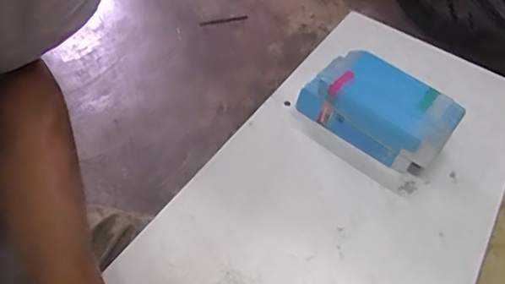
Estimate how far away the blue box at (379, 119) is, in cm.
55.4
